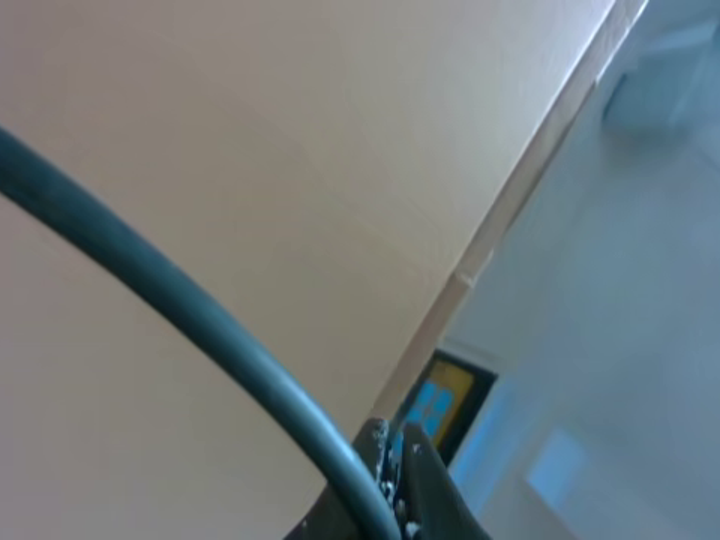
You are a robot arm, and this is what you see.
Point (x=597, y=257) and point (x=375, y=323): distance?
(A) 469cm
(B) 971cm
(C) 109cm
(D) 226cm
(D) 226cm
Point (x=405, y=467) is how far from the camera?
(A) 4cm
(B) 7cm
(B) 7cm
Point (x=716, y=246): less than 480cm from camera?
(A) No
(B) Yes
(B) Yes
